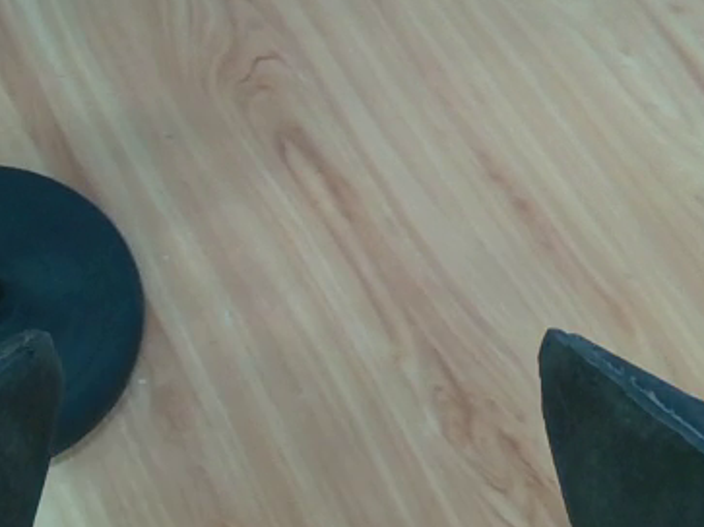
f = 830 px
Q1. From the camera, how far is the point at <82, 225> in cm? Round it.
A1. 31 centimetres

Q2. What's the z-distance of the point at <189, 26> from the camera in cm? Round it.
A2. 38 centimetres

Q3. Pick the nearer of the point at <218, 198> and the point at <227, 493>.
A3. The point at <227, 493>

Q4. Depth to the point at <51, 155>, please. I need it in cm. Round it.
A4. 33 centimetres

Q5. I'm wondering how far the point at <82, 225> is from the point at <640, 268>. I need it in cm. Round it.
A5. 24 centimetres

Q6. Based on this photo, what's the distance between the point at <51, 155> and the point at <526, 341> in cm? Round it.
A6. 21 centimetres

